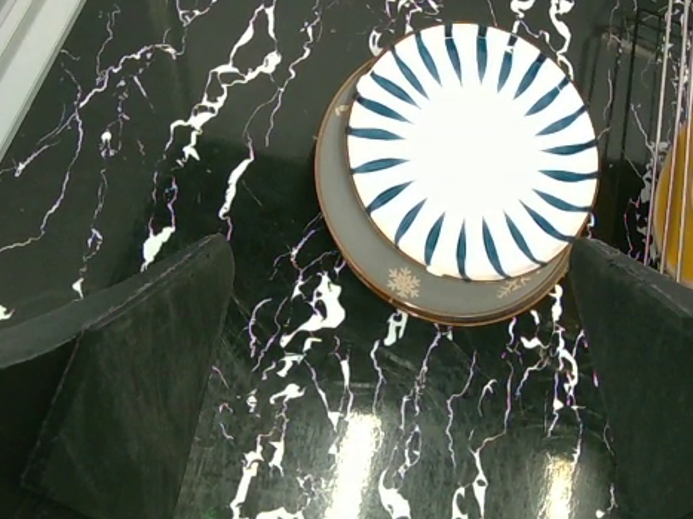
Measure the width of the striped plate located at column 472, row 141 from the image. 19.8 centimeters.
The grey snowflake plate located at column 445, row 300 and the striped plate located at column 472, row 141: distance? 12.3 centimeters.
